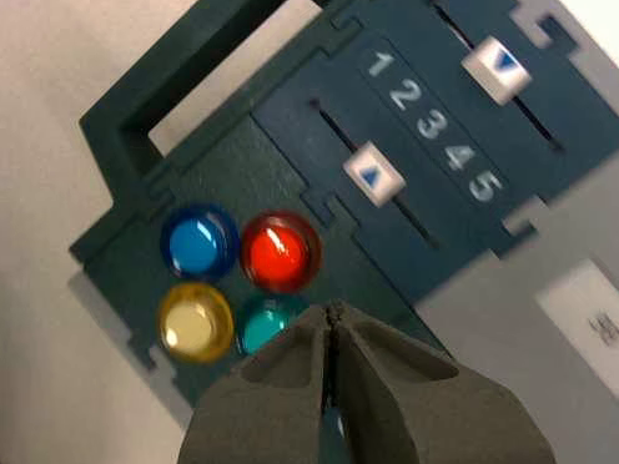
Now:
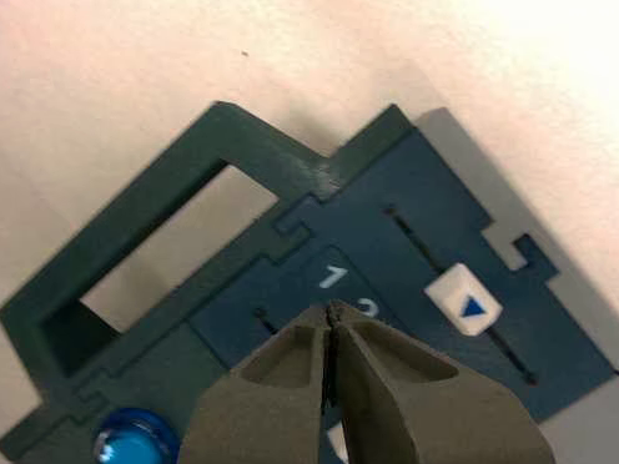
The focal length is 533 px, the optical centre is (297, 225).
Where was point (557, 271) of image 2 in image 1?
[578, 46]
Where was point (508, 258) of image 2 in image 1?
[533, 36]
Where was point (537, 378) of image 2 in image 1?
[561, 144]
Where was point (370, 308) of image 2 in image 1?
[412, 91]
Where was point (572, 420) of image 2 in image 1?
[596, 186]
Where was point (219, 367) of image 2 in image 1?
[276, 155]
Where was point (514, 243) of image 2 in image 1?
[539, 23]
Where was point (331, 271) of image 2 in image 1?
[379, 58]
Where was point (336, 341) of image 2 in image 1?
on the gripper
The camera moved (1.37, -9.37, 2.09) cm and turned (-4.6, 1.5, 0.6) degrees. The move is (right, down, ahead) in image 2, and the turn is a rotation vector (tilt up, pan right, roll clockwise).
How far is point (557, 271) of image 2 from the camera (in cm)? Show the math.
Match in image 1: (578, 46)
Lens distortion: small
Corrected for the turn = (578, 46) rotated by (4.6, -1.5, -0.6) degrees = (567, -3)
Disparity in y = -3 - 271 = -274 px
Pixels from centre = -3 - 225 = -228 px
Depth = (focal length * move down - pixels from centre * move ahead) / disparity = (533 * (-9.37) - (-228) * 2.09) / (-274) = (-4994.21 - (-476.52)) / (-274) = -4517.69 / (-274) = 16.5 cm
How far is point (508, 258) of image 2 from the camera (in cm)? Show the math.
Match in image 1: (533, 36)
Lens distortion: small
Corrected for the turn = (533, 36) rotated by (4.6, -1.5, -0.6) degrees = (522, -14)
Disparity in y = -14 - 258 = -272 px
Pixels from centre = -14 - 225 = -239 px
Depth = (focal length * move down - pixels from centre * move ahead) / disparity = (533 * (-9.37) - (-239) * 2.09) / (-272) = (-4994.21 - (-499.51)) / (-272) = -4494.7 / (-272) = 16.5 cm
